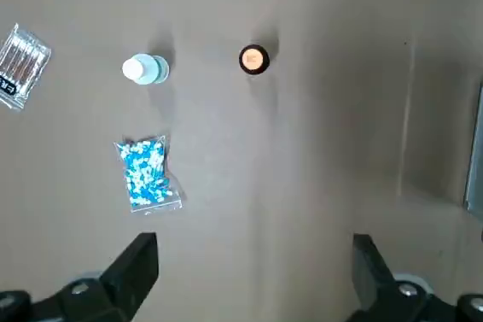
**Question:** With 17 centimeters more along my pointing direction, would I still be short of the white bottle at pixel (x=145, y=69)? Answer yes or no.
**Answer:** yes

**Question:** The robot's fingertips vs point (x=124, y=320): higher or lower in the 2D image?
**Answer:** The robot's fingertips are higher in the 2D image.

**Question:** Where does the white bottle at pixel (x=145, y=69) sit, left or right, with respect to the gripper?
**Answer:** I'd say left.

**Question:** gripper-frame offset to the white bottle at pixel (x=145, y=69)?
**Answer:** Go 18.2 centimeters to the left, 9.9 centimeters up and 32.8 centimeters forward.

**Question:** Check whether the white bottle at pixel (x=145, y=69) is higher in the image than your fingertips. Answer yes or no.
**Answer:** Yes.

